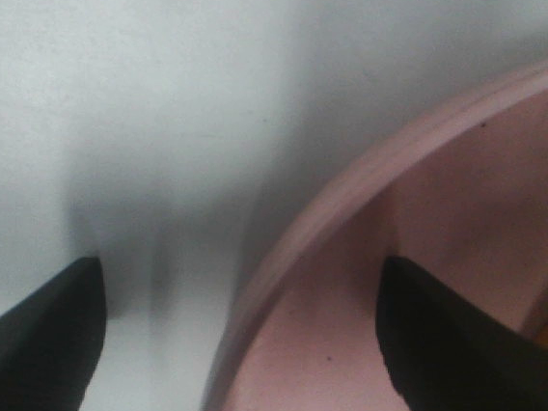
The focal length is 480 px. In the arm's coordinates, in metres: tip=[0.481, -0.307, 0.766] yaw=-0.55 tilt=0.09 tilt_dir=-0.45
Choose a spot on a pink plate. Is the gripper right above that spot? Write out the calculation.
Pink plate: pixel (452, 186)
Where the gripper would land: (239, 290)
Offset right in the picture ≈ 0.050 m
Offset up in the picture ≈ 0.027 m
Picture right, in the arm's axes = (cos(yaw), sin(yaw)) = (cos(-0.55), sin(-0.55)) = (0.853, -0.523)
Picture up, in the arm's axes = (-sin(yaw), cos(yaw)) = (0.523, 0.853)
Move = offset right × picture right + offset up × picture up = 0.050 × (0.853, -0.523) + 0.027 × (0.523, 0.853) = (0.057, -0.003) m
New position = tip + move = (0.481, -0.307) + (0.057, -0.003) = (0.538, -0.310) m
Length of the move = √(0.057² + (-0.003)²) = 0.057 m
Lined up (within 0.02 m)? 0.057 ≥ 0.02, so no
